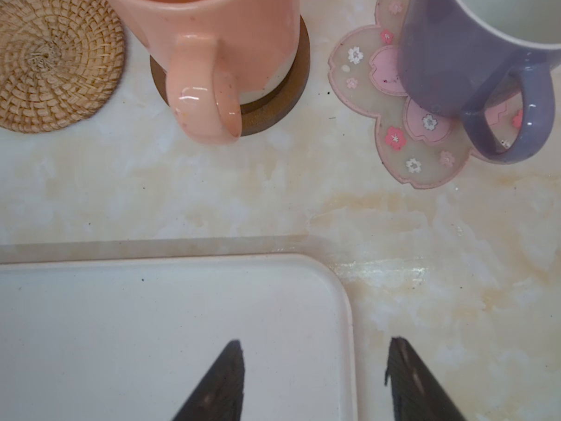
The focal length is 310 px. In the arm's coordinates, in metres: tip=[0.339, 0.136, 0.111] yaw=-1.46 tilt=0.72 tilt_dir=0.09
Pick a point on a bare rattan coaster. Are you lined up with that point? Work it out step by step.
Bare rattan coaster: pixel (45, 57)
Going straight down, the gripper lands at: (311, 316)
Error right in the picture: about -0.189 m
Error up in the picture: about 0.158 m
Picture right, in the arm's axes = (cos(yaw), sin(yaw)) = (cos(-1.46), sin(-1.46)) = (0.111, -0.994)
Picture up, in the arm's axes = (-sin(yaw), cos(yaw)) = (0.994, 0.111)
Move = error right * picture right + error up * picture up = -0.189 * (0.111, -0.994) + 0.158 * (0.994, 0.111) = (0.136, 0.205) m
Goal = tip + move = (0.339, 0.136) + (0.136, 0.205) = (0.475, 0.341) m
Length of the move = sqrt(0.136^2 + 0.205^2) = 0.246 m
Lined up (within 0.02 m)? 0.246 >= 0.02, so no
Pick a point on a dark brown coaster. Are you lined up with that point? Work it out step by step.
Dark brown coaster: pixel (275, 111)
Going straight down, the gripper lands at: (311, 316)
Error right in the picture: about -0.025 m
Error up in the picture: about 0.119 m
Picture right, in the arm's axes = (cos(yaw), sin(yaw)) = (cos(-1.46), sin(-1.46)) = (0.111, -0.994)
Picture up, in the arm's axes = (-sin(yaw), cos(yaw)) = (0.994, 0.111)
Move = error right * picture right + error up * picture up = -0.025 * (0.111, -0.994) + 0.119 * (0.994, 0.111) = (0.116, 0.038) m
Goal = tip + move = (0.339, 0.136) + (0.116, 0.038) = (0.455, 0.174) m
Length of the move = sqrt(0.116^2 + 0.038^2) = 0.122 m
Lined up (within 0.02 m)? 0.122 >= 0.02, so no
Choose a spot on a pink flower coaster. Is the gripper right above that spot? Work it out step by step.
Pink flower coaster: pixel (362, 57)
Going straight down, the gripper lands at: (311, 316)
Error right in the picture: about 0.036 m
Error up in the picture: about 0.164 m
Picture right, in the arm's axes = (cos(yaw), sin(yaw)) = (cos(-1.46), sin(-1.46)) = (0.111, -0.994)
Picture up, in the arm's axes = (-sin(yaw), cos(yaw)) = (0.994, 0.111)
Move = error right * picture right + error up * picture up = 0.036 * (0.111, -0.994) + 0.164 * (0.994, 0.111) = (0.167, -0.018) m
Goal = tip + move = (0.339, 0.136) + (0.167, -0.018) = (0.506, 0.118) m
Length of the move = sqrt(0.167^2 + (-0.018)^2) = 0.168 m
Lined up (within 0.02 m)? 0.168 >= 0.02, so no
